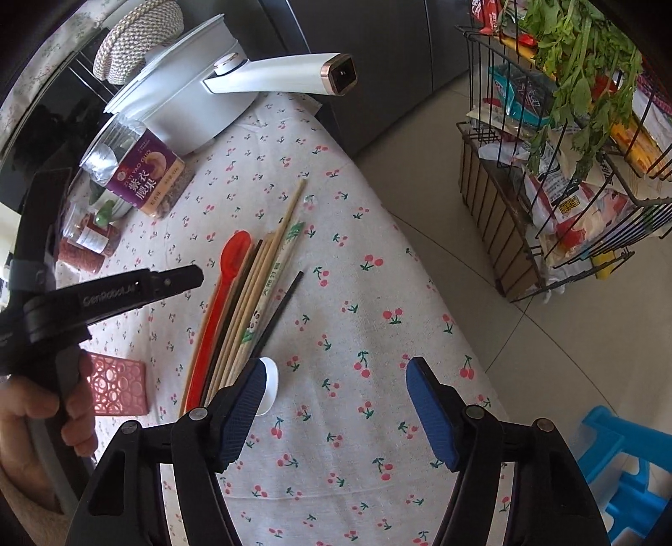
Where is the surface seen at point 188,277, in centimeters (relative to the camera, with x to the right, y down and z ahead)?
(-11.2, -1.4, 17.2)

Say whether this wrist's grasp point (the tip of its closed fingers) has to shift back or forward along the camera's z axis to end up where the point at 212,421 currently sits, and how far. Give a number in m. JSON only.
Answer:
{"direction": "back", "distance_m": 0.059}

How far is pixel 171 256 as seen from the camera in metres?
0.273

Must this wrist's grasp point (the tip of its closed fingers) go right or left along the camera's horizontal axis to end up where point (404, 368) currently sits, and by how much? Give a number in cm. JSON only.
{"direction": "right", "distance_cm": 4.4}

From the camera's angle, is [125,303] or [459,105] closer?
[125,303]

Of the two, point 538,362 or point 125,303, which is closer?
point 125,303

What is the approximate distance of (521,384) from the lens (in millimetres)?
395

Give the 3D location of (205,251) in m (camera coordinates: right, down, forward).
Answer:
(-0.146, -0.049, 0.256)

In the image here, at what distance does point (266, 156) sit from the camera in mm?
272

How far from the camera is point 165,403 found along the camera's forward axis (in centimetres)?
21.8

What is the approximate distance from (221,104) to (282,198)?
20.1 cm

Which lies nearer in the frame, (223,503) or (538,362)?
(223,503)

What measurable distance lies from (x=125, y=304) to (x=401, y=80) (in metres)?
0.711

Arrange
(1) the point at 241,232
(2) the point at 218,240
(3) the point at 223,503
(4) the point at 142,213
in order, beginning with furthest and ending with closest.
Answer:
(4) the point at 142,213
(2) the point at 218,240
(1) the point at 241,232
(3) the point at 223,503

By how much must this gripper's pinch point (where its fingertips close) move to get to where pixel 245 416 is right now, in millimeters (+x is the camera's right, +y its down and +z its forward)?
(-36, 9, -44)

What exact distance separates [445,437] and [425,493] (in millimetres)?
118

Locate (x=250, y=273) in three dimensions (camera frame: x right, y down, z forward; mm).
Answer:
(-79, -20, 225)

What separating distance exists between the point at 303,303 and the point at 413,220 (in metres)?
0.411

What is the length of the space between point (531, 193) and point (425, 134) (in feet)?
1.578

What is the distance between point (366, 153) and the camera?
60.0cm

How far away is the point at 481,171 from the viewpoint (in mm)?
325

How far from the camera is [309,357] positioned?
0.626 ft

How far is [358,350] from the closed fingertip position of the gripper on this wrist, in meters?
0.053

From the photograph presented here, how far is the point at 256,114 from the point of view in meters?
0.308

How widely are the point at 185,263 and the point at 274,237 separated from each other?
0.417 ft

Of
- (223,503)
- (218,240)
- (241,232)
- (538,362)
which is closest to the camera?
(223,503)

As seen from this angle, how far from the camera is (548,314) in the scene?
16.00 inches
